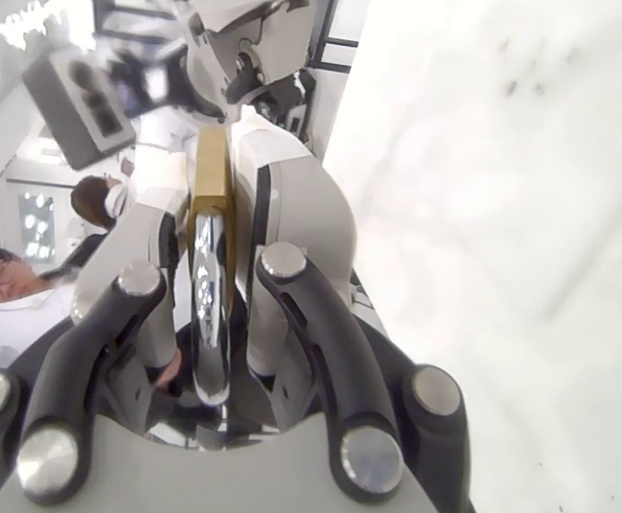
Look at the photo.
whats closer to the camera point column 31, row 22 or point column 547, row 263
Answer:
point column 547, row 263
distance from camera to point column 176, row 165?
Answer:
11.2 cm
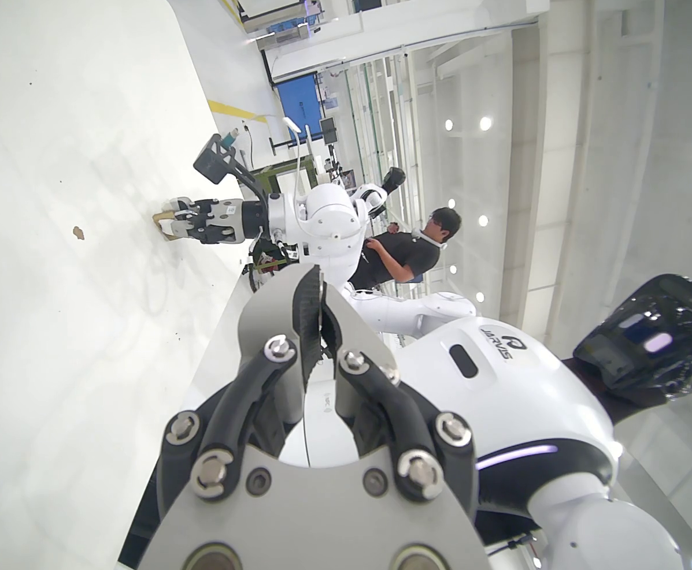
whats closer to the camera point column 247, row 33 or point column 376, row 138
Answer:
point column 247, row 33
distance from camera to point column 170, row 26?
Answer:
51.8 cm
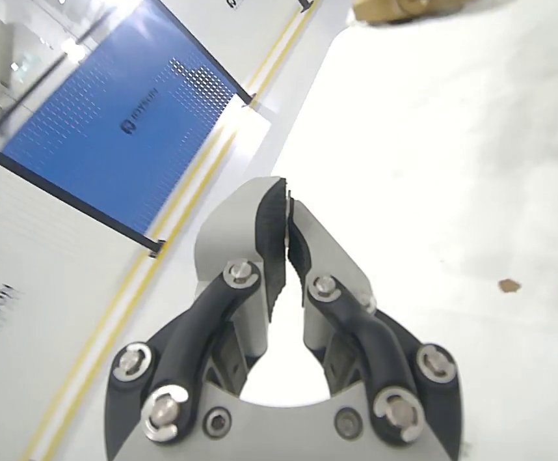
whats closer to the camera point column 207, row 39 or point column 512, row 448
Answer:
point column 512, row 448
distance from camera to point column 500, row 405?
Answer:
19.2 cm
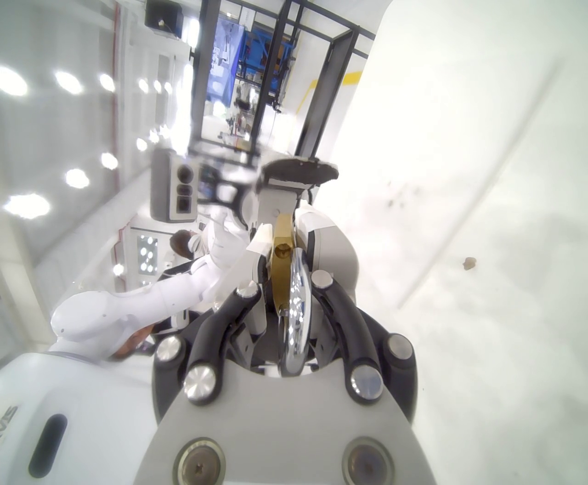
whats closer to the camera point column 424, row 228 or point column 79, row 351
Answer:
point column 424, row 228
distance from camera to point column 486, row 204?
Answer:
20.5 cm
